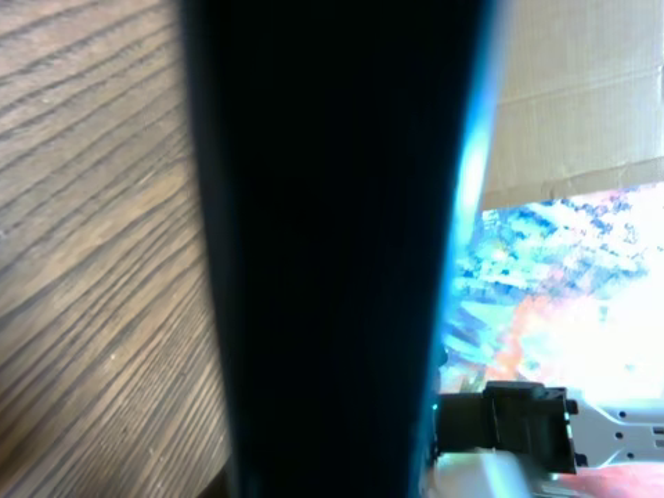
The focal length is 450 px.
(1) I'd like to know which is nearer the camera: point [61, 115] or point [540, 309].
Solution: point [61, 115]
(2) I'd like to know which is nearer the camera: point [31, 65] or point [657, 339].
Solution: point [31, 65]
(3) I'd like to know which is nearer the camera: point [67, 466] or point [15, 248].
Solution: point [67, 466]
